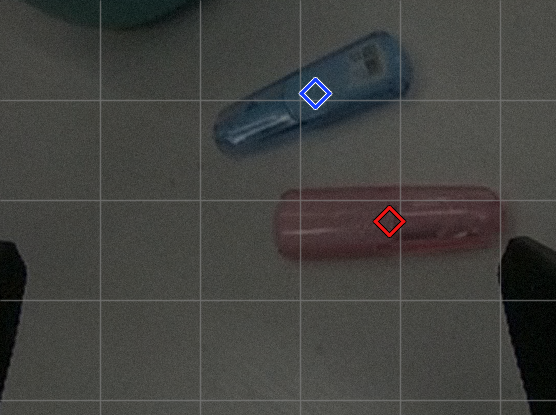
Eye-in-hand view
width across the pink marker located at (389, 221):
2.4 cm
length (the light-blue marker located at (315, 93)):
8.5 cm
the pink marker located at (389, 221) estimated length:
8.5 cm
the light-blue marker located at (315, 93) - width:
2.5 cm
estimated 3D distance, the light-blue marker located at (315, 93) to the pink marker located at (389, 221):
6.1 cm
